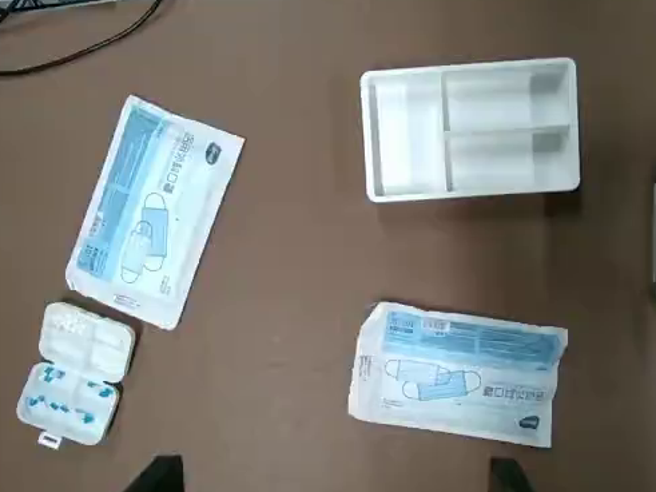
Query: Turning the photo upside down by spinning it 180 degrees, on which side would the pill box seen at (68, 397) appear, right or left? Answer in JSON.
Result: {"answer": "right"}
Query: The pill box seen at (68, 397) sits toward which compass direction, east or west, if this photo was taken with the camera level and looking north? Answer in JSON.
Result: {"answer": "west"}
